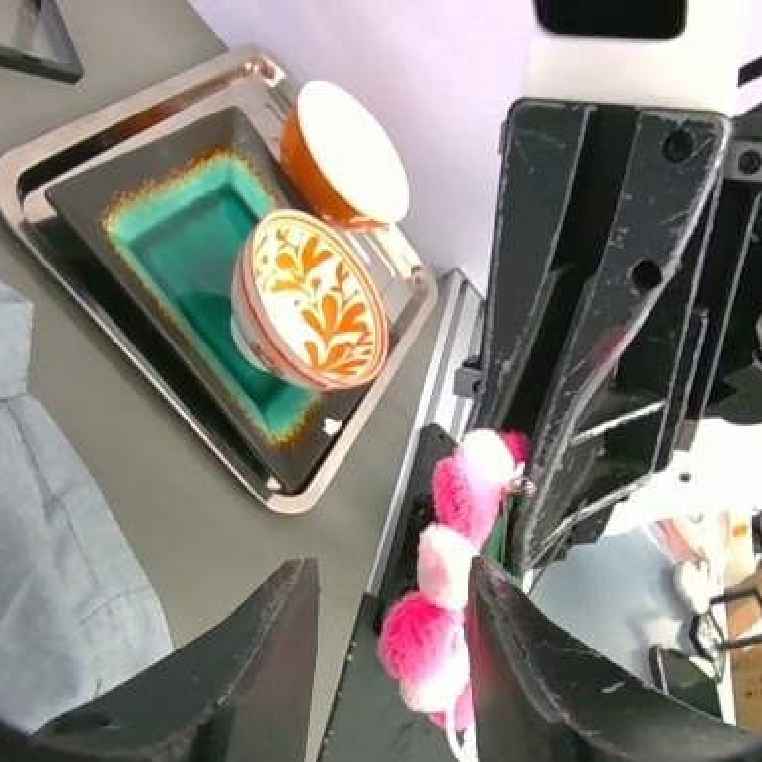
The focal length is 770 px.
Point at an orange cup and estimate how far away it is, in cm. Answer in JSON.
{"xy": [342, 149], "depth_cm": 57.8}
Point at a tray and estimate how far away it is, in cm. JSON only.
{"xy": [38, 198], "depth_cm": 40.8}
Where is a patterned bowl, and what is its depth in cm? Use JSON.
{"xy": [316, 297], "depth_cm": 51.8}
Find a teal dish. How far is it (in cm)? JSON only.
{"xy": [164, 255], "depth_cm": 46.2}
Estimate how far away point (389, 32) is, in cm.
61.2
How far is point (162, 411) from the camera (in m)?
0.436
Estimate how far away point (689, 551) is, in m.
0.952
